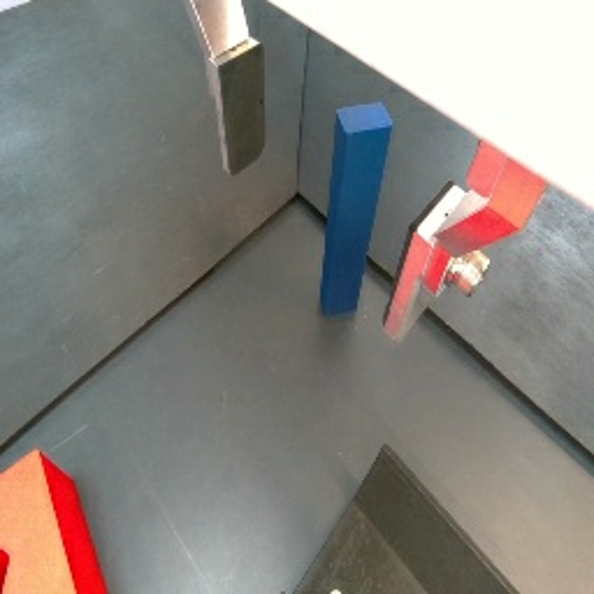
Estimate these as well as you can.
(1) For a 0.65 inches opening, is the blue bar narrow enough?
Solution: No.
